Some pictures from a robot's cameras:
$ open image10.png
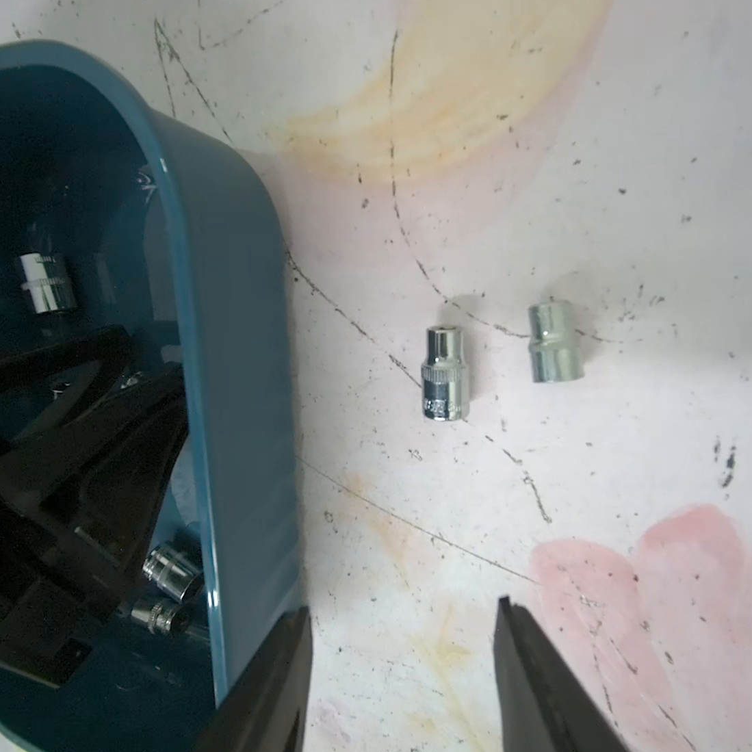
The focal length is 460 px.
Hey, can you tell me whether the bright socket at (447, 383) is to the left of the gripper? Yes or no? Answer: No.
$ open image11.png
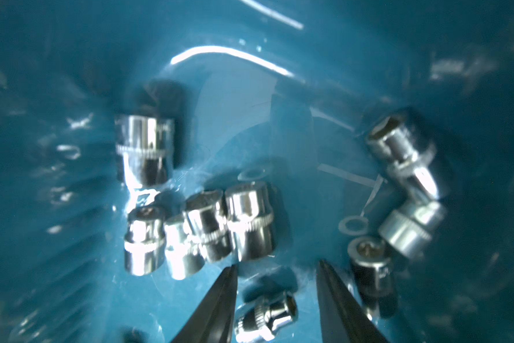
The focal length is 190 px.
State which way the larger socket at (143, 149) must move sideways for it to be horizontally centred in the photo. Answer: right
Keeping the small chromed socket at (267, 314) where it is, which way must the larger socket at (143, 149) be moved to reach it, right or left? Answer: right
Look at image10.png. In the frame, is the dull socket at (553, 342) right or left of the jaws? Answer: right
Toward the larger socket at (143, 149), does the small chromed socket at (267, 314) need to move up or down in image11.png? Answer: up
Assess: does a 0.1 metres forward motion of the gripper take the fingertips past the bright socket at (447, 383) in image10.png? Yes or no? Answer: Yes.
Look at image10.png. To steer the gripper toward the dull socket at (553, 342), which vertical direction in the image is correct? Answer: up
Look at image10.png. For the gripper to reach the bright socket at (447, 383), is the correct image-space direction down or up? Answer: up
